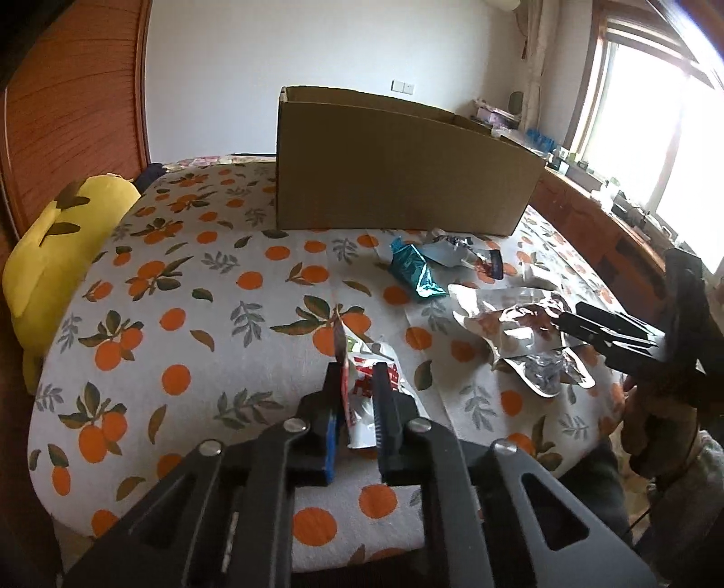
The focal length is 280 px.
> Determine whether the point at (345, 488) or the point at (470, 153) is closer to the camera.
point at (345, 488)
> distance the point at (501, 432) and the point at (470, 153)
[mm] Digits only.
247
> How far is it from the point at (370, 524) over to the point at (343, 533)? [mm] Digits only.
14
